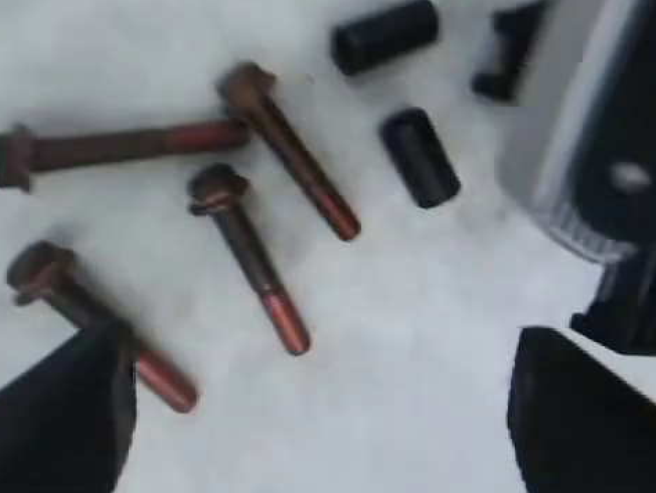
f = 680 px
Q1. How far into the scene is the surface at column 238, row 107, counting from the camera, in m? Number only.
A1. 0.215

Q2. How far into the scene is the surface at column 647, row 367, counting from the camera, in m? Number only.
A2. 0.331

Q3. How far into the scene is the surface at column 576, row 403, counting from the camera, in m? Number only.
A3. 0.097

